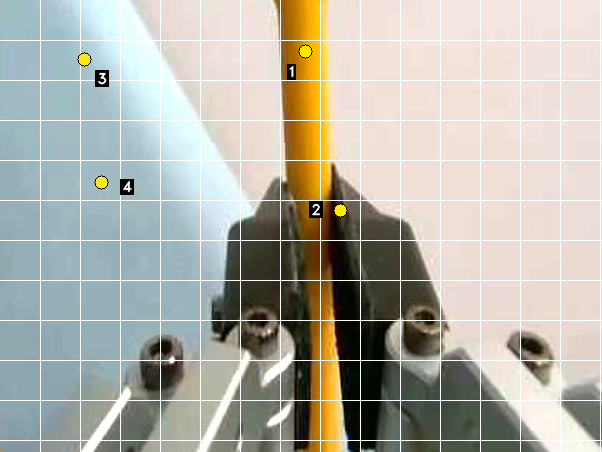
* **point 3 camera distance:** 43.6 cm
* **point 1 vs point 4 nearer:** Point 1
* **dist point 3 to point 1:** 39.3 cm
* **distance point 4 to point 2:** 38.6 cm
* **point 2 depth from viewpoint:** 11.5 cm
